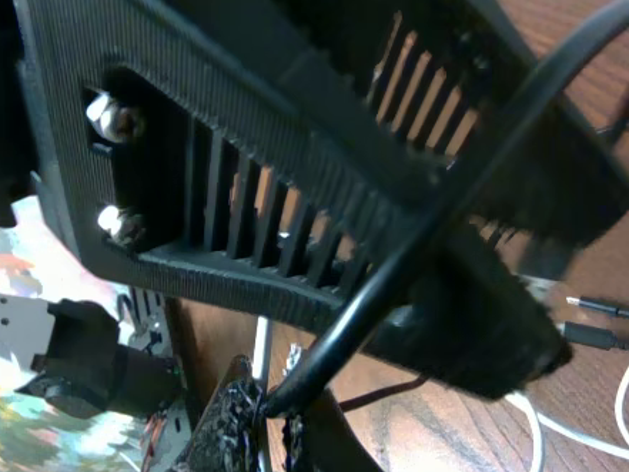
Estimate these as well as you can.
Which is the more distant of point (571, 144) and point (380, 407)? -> Looking at point (571, 144) and point (380, 407), the one further back is point (380, 407).
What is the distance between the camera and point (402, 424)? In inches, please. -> Looking through the camera, point (402, 424) is about 12.9 in away.
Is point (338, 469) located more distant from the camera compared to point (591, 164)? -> no
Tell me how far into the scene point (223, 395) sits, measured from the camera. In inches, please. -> The photo places point (223, 395) at a depth of 3.1 in.
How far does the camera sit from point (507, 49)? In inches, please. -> The z-distance from the camera to point (507, 49) is 3.4 in.
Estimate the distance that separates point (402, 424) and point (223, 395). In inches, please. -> The Euclidean distance from point (402, 424) to point (223, 395) measures 11.0 in.
